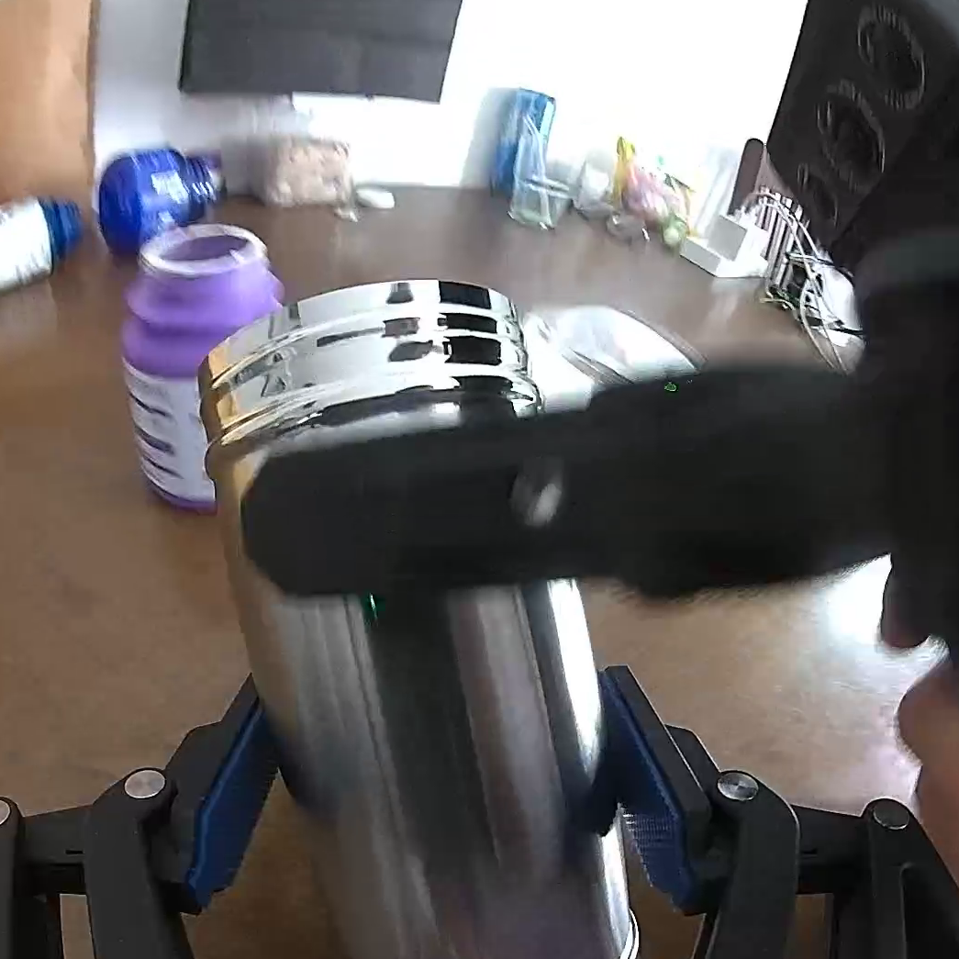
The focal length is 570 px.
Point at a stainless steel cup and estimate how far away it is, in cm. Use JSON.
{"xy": [436, 723], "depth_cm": 8.3}
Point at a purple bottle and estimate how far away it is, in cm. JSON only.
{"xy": [206, 280], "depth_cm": 15.8}
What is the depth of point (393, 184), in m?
0.605
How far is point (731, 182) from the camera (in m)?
0.873
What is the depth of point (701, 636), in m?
0.243
